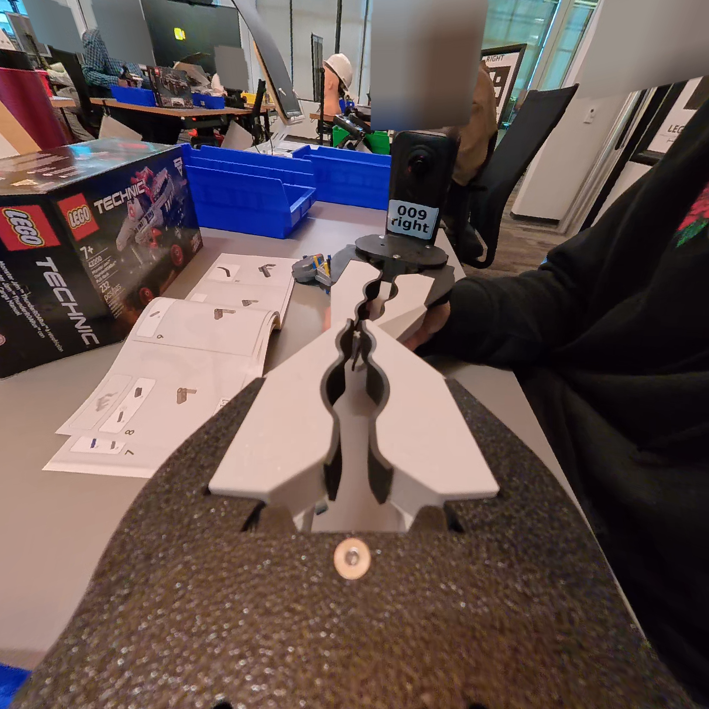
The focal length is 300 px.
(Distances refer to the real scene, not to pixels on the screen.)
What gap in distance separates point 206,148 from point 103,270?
0.536 m

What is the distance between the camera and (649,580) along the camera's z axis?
0.186 meters

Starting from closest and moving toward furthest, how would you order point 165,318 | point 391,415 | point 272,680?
point 272,680 < point 391,415 < point 165,318

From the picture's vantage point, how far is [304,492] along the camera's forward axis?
0.068 metres

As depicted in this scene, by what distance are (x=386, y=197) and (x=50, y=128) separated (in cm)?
63.8

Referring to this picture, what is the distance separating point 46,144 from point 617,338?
72.0 centimetres

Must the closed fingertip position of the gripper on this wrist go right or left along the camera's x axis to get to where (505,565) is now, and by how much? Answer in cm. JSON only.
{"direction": "right", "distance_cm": 2.5}

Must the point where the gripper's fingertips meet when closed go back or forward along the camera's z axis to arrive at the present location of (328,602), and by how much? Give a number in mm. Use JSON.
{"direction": "back", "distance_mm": 108}

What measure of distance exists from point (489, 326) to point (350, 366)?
0.501 ft

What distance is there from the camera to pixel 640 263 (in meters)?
0.262

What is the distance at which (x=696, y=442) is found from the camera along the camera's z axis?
0.610 feet

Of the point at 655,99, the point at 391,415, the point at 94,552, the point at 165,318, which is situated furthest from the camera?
the point at 655,99

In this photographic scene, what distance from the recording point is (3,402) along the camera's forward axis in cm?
24.1

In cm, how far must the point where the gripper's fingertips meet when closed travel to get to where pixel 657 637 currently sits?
25.4

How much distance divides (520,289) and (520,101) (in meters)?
5.395

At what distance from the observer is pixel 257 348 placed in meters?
0.288

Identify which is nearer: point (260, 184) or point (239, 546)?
point (239, 546)

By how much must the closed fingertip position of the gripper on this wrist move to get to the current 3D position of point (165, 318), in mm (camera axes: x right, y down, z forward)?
(-188, -21, 144)

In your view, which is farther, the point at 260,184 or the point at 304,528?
the point at 260,184

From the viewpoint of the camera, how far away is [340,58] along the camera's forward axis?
2310 mm

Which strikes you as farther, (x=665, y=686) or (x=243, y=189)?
(x=243, y=189)

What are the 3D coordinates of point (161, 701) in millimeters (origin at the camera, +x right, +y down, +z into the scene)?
(-24, 43, 37)

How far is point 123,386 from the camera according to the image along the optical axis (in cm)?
26.1

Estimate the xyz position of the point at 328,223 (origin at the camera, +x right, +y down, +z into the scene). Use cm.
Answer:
(-5.9, -29.3, 66.4)

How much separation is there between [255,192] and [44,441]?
447 millimetres

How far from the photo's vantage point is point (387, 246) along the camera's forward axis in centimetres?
23.8

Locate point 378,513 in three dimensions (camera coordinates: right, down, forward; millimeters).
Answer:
(17, 110, 207)
